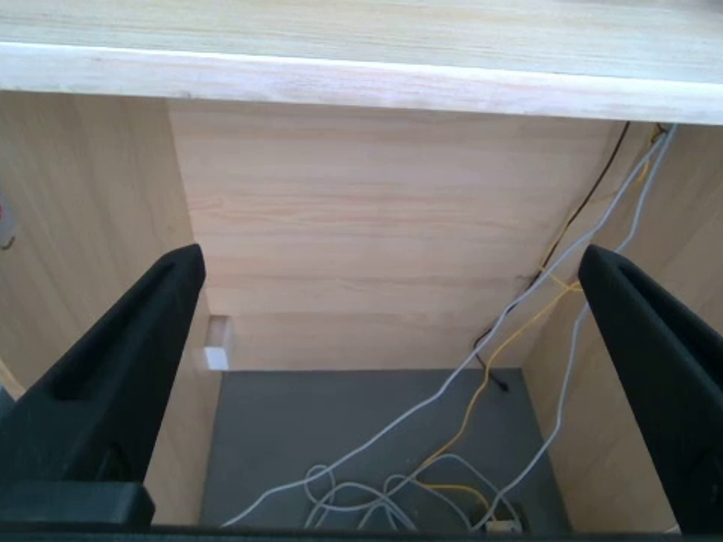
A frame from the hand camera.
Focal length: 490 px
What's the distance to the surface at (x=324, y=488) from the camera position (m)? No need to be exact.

Roughly 0.97 meters.

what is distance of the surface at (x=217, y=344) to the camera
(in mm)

About 964 millimeters.

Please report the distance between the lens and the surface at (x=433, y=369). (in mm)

Approximately 1151 millimeters.

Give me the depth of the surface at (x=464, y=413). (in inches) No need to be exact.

43 inches.

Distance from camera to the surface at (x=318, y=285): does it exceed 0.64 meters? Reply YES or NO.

YES

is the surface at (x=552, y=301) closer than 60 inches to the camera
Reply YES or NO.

YES

